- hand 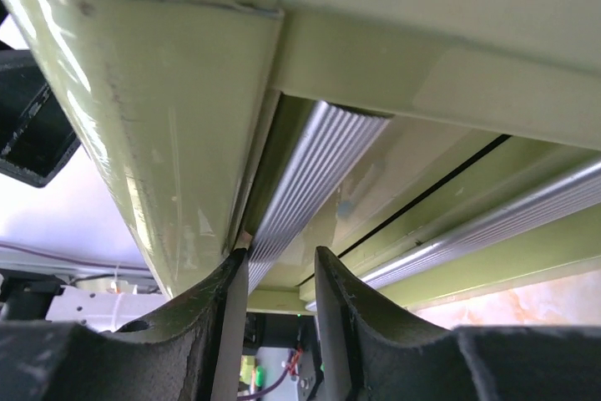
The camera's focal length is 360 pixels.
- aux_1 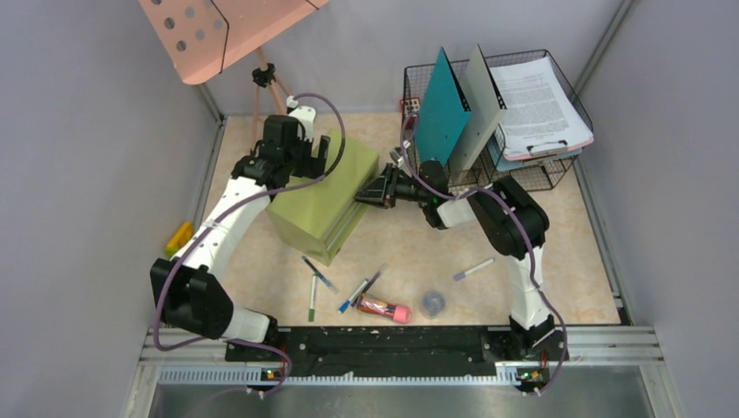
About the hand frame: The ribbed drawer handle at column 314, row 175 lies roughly 6.6cm from the fingertips.
